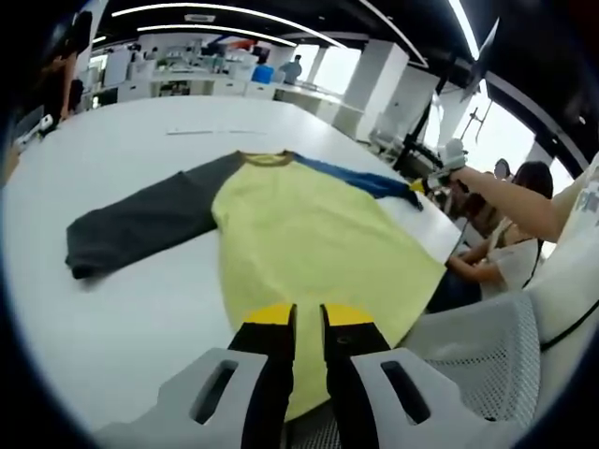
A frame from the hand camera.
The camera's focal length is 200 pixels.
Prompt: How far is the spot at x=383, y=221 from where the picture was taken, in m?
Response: 0.367 m

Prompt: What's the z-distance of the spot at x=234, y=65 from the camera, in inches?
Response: 68.9 in

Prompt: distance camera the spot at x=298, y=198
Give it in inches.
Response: 13.0 in

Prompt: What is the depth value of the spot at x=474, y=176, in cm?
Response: 34.1 cm

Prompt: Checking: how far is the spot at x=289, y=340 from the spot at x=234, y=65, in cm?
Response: 272.8 cm

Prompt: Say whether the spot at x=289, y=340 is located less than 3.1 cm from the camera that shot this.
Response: no

